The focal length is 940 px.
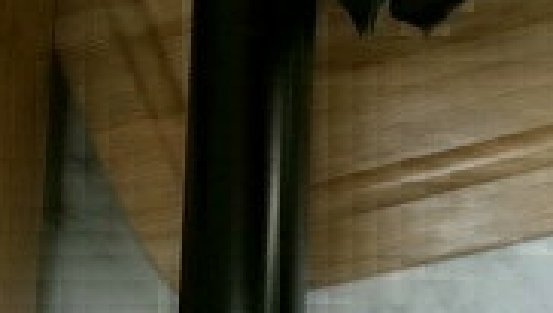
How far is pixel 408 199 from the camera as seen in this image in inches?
8.84

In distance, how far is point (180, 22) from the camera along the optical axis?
0.225 meters

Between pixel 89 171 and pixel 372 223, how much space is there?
2.82 inches

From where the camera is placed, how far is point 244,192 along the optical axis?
5.50 inches

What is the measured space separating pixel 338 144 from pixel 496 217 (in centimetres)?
4.1

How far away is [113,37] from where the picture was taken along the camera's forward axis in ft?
0.735

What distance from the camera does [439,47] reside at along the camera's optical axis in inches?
9.03

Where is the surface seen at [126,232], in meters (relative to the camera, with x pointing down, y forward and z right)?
(0.019, 0.233, -0.038)

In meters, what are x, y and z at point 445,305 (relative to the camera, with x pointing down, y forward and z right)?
(0.036, 0.230, 0.041)

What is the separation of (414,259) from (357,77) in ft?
0.150

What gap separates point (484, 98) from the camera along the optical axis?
0.748 feet

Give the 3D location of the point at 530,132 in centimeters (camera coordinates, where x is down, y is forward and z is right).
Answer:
(-0.6, 22.7, 6.0)

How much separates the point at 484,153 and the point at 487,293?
0.112 ft

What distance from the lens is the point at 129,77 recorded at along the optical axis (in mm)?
223

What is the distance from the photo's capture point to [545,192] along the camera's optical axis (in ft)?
0.736

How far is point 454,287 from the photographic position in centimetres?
23.1

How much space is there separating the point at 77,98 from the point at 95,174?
0.022 metres
